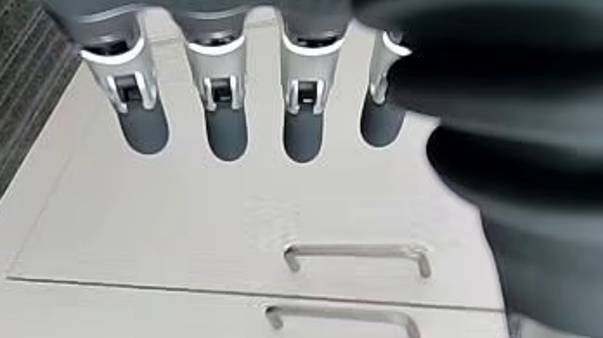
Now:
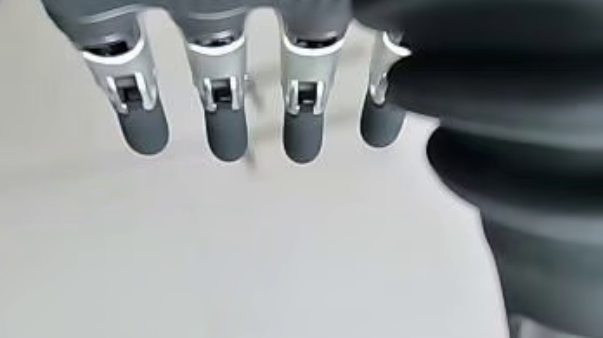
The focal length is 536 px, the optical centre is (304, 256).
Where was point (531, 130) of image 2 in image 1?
on the gripper
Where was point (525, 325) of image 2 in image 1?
on the gripper
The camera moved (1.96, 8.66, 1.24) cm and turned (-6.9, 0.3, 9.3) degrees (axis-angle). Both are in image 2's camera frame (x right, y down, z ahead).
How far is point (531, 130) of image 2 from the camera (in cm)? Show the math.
Match in image 1: it moves with the camera, so can't triangulate
Depth by eye ≈ 5.3 cm
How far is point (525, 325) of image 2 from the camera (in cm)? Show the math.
Match in image 1: it moves with the camera, so can't triangulate
Depth by eye ≈ 7.0 cm
